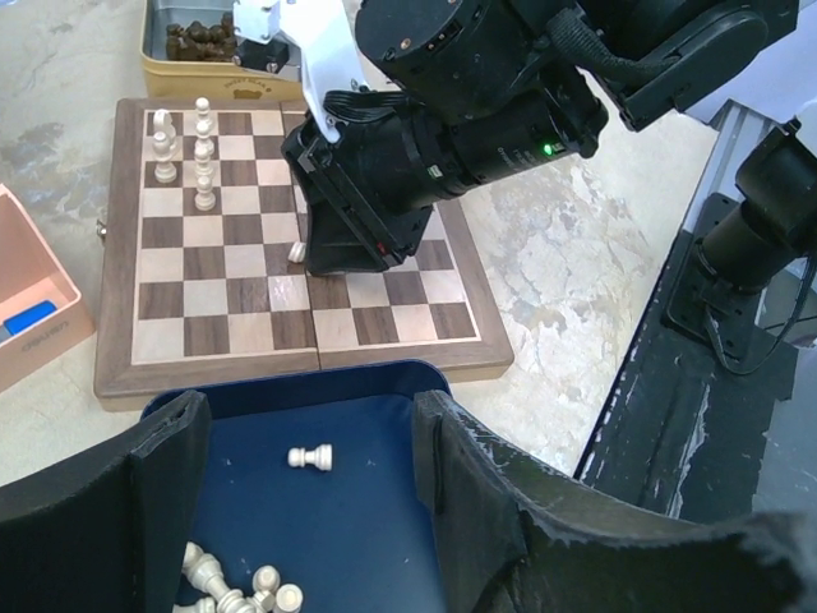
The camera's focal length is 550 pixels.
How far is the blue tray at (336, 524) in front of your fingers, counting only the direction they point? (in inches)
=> 1.9 inches
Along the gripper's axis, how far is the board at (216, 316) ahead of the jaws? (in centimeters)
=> 17.1 centimeters
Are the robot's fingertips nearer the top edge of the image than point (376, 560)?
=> Yes
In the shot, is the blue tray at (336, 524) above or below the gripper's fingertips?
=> Below
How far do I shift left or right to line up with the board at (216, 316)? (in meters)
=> Left by 0.081 meters
